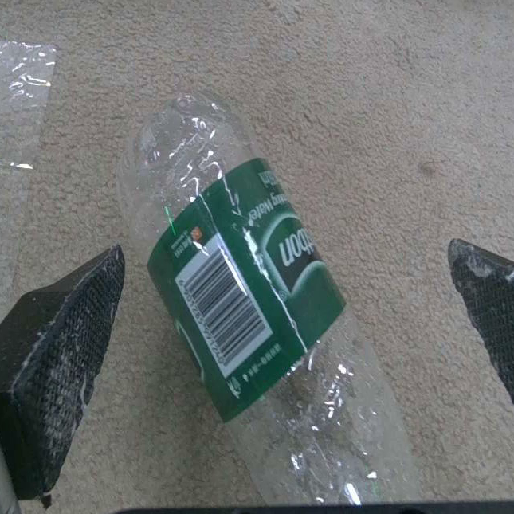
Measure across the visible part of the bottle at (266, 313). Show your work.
True span ≈ 5.5 cm
Endpoints: (192, 352), (331, 280)
Apparent span = √((331 − 192)² + (352 − 280)²) = 157 px
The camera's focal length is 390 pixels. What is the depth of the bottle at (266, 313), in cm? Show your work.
Depth = focal length × true span / apparent span = 390 × 5.5 / 157 = 13.7 cm
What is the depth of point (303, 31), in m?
0.30
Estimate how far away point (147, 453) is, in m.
0.16
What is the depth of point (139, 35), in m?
0.26
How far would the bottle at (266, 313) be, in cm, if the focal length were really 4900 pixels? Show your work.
Depth = focal length × true span / apparent span = 4900 × 5.5 / 157 = 171.7 cm
